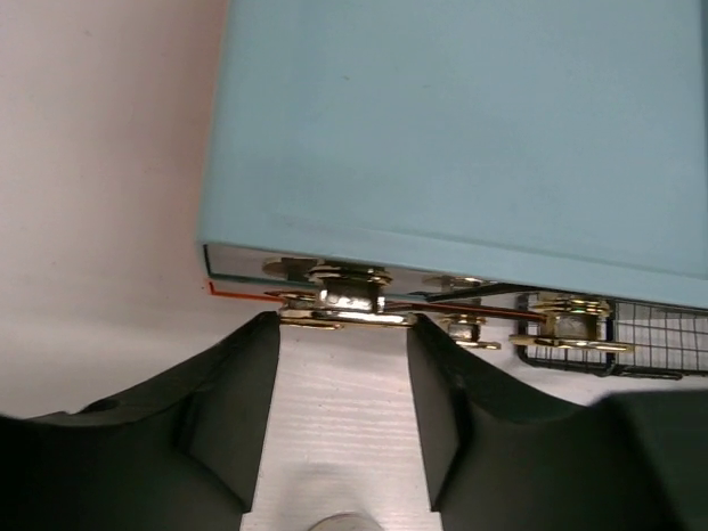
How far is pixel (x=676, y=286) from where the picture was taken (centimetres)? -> Roughly 12.2 cm from the viewpoint.
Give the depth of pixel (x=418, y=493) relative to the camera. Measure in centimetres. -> That's 24.3 cm.
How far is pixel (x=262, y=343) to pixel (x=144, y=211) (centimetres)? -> Somewhere around 13.5 cm.
